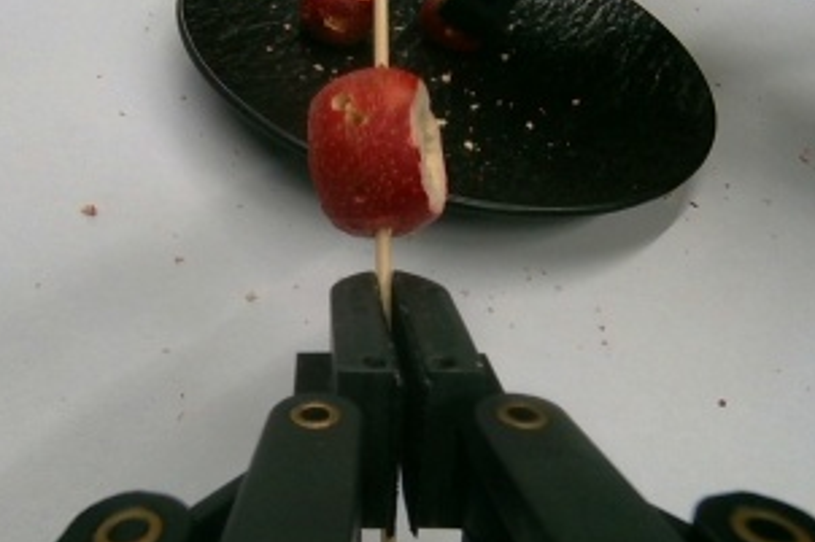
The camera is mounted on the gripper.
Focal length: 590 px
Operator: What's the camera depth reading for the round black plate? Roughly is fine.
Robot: The camera is 23 cm from the round black plate.
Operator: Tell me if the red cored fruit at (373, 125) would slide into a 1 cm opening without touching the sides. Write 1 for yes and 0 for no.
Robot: 0
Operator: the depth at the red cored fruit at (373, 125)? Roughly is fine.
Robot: The depth is 8 cm.
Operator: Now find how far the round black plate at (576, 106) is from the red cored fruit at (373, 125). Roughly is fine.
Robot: approx 18 cm
